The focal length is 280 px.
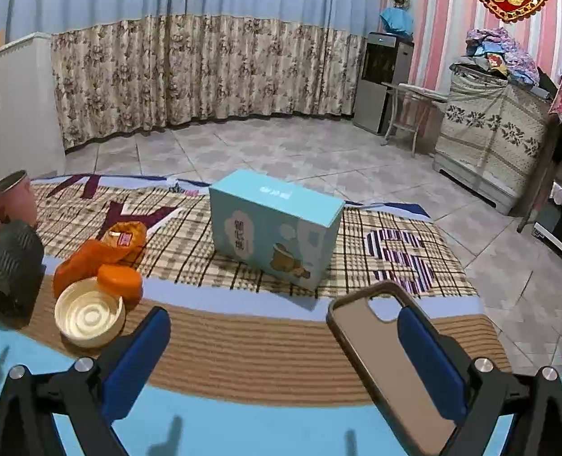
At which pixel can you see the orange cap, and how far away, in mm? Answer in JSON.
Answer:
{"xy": [119, 281], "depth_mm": 189}

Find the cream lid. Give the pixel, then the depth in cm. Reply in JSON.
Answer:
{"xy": [87, 316], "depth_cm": 17.4}

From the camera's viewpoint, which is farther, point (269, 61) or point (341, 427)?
point (269, 61)

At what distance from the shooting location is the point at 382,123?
2453 mm

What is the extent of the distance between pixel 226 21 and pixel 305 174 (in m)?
1.495

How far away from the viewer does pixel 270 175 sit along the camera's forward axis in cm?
149.8

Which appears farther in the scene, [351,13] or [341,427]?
[351,13]

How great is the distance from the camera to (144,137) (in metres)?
1.909

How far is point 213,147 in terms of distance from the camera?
5.898ft

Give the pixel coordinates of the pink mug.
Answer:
(7, 200)

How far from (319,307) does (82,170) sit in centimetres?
182.7

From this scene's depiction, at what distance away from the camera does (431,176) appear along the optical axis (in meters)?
1.794

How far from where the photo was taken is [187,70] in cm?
185.5

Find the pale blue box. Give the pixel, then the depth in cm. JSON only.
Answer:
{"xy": [276, 227], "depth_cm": 21.8}

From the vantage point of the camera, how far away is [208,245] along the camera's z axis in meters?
0.275

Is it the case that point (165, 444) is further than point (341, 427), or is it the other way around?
point (341, 427)

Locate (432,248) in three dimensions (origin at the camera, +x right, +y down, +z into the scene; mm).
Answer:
(182, 25, 297)

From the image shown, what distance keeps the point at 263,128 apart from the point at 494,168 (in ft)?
6.049

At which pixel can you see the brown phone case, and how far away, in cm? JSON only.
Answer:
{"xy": [376, 362], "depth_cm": 17.7}

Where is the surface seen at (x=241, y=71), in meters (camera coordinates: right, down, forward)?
(-0.344, -1.346, 2.096)

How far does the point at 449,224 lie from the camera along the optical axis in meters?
1.280

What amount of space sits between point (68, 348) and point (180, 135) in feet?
6.795

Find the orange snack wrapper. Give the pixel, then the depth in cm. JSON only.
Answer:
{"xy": [101, 256], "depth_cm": 19.6}
